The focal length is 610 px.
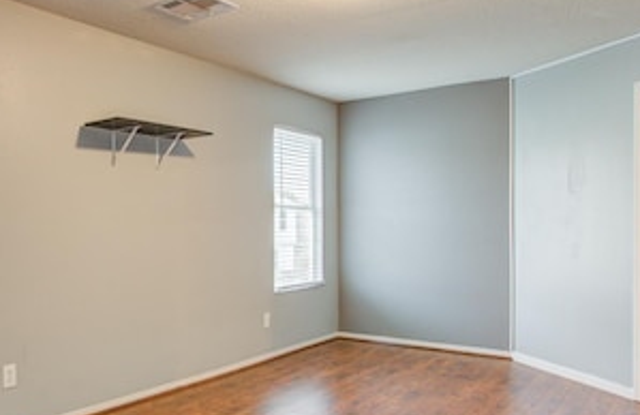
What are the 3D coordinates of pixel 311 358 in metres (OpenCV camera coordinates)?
(-0.11, 1.35, 5.48)

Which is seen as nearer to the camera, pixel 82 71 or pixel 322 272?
pixel 82 71

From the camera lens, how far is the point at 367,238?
21.0 ft

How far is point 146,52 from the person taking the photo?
13.3 ft

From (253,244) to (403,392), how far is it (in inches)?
64.2

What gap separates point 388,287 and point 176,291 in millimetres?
2633

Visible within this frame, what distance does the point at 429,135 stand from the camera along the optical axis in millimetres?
6122

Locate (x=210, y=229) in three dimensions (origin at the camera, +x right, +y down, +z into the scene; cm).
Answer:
(-86, 17, 462)

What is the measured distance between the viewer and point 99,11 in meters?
3.41

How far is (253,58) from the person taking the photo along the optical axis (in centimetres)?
466

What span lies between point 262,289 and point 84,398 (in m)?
2.01

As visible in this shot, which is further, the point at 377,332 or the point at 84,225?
the point at 377,332

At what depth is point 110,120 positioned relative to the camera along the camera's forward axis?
3.45 metres

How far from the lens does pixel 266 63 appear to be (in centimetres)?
481

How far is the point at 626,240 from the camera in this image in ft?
15.5

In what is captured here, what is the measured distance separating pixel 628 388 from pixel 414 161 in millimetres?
2555

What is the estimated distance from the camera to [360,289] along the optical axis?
6428mm

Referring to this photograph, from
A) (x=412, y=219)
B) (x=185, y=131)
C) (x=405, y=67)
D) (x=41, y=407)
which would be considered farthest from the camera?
(x=412, y=219)

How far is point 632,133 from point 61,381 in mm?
4110

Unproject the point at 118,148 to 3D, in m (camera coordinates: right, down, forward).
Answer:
(-1.32, -0.39, 3.80)

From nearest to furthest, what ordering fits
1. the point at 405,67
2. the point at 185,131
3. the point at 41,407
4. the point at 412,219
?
1. the point at 41,407
2. the point at 185,131
3. the point at 405,67
4. the point at 412,219

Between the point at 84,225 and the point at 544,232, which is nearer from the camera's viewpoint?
the point at 84,225

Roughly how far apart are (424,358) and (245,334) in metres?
1.69
